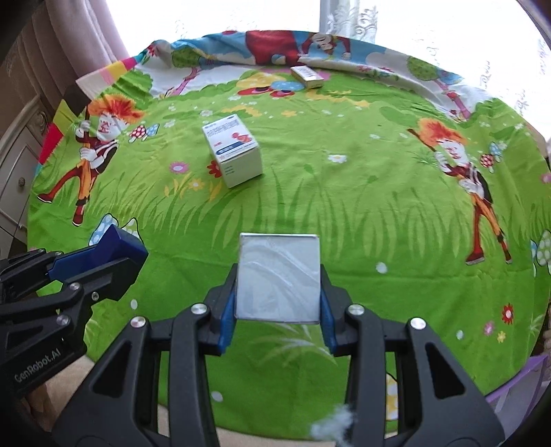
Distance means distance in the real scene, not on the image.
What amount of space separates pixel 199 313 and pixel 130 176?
25.1 centimetres

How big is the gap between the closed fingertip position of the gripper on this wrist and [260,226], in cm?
6.8

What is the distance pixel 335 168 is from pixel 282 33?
379 mm

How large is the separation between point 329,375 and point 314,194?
16.4cm

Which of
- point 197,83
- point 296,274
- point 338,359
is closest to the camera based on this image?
point 296,274

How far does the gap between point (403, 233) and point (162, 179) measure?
0.270 metres

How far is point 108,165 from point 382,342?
0.382m

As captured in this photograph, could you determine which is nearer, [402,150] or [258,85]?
[402,150]

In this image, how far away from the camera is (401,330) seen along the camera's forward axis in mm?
64

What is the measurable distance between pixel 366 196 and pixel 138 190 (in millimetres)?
262

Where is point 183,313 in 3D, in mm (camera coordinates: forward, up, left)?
(73, -40, 39)

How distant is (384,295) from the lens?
0.154m

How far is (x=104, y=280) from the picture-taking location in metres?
0.084

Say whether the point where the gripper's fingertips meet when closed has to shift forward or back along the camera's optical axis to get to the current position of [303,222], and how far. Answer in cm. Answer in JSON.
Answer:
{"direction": "forward", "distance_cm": 6.1}

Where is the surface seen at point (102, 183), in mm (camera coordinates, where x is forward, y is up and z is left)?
(232, 45, 261)

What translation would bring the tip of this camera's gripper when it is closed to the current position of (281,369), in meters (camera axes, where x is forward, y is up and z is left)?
(0.002, -0.083, -0.001)

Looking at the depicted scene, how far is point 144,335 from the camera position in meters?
0.057

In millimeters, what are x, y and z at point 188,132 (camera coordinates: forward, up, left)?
(263, 115, 126)

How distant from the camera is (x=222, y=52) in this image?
36.6 centimetres

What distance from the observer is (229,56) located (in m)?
0.371

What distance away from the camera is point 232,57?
1.213ft

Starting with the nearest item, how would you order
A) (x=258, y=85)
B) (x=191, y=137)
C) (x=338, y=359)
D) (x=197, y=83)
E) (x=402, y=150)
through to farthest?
(x=338, y=359) < (x=402, y=150) < (x=191, y=137) < (x=258, y=85) < (x=197, y=83)

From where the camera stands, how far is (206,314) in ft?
0.242

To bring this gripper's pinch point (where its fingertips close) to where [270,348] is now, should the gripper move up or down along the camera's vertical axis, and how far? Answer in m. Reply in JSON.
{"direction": "down", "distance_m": 0.067}

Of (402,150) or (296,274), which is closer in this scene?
(296,274)

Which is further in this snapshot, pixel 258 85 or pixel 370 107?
pixel 258 85

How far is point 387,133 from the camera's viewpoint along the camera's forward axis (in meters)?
0.250
